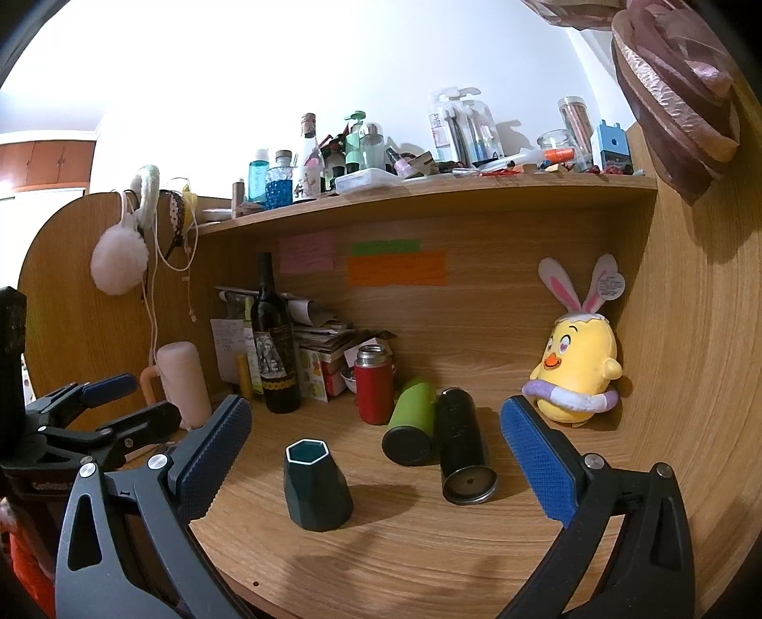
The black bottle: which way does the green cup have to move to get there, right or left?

left

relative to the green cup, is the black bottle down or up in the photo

up

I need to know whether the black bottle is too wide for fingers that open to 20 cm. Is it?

No

